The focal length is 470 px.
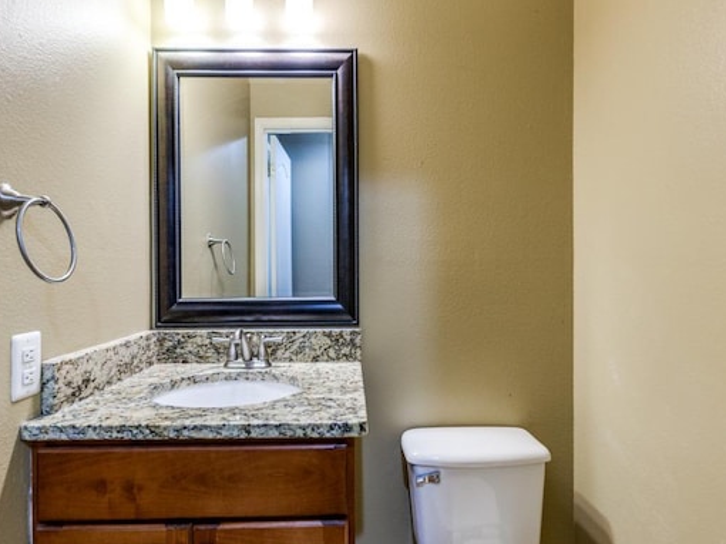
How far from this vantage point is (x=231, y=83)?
1480 mm

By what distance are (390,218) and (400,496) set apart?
0.87 m

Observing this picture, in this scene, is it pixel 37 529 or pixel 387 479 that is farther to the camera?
pixel 387 479

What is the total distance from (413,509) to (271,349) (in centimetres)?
62

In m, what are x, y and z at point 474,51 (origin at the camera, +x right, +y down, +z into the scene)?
(0.35, -0.69, 1.48)

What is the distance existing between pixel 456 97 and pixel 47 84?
109 cm

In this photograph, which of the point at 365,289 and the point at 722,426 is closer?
the point at 722,426

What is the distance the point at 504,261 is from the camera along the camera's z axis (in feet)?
4.87

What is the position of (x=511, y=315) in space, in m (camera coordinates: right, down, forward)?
(0.47, 0.14, 1.49)

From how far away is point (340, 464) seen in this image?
3.03ft

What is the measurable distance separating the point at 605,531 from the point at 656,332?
63cm

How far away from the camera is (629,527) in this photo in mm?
1204

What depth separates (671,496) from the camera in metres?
1.04

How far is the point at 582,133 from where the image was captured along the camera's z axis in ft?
4.72

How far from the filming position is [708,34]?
925mm

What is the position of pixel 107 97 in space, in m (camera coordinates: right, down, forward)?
(-0.66, -0.45, 1.21)

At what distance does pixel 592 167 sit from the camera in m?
1.39

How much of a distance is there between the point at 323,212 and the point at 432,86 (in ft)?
1.72

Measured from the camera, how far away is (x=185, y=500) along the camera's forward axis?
0.90 m

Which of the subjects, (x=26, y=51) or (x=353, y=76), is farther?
(x=353, y=76)

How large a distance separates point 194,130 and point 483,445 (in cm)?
129
